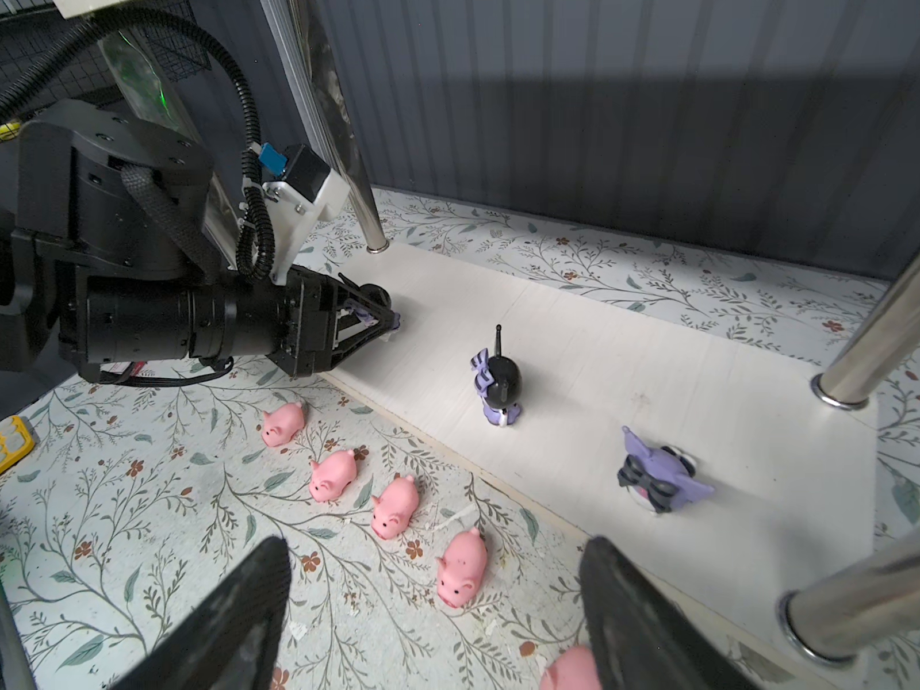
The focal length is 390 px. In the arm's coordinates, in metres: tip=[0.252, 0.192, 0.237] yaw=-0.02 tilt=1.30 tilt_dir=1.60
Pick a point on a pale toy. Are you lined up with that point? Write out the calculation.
Pale toy: at (659, 478)
Where the gripper would land, going straight down: below the picture
Error right in the picture: about 0.112 m
Error up in the picture: about 0.074 m
Picture right, in the arm's axes = (cos(yaw), sin(yaw)) = (cos(-0.02), sin(-0.02)) = (1.000, -0.020)
Picture up, in the arm's axes = (-sin(yaw), cos(yaw)) = (0.020, 1.000)
Move = error right * picture right + error up * picture up = 0.112 * (1.000, -0.020) + 0.074 * (0.020, 1.000) = (0.113, 0.072) m
Target = tip + move = (0.252, 0.192) + (0.113, 0.072) = (0.365, 0.264) m
Distance to move = sqrt(0.113^2 + 0.072^2) = 0.134 m
Lined up (within 0.02 m)? 0.134 >= 0.02, so no
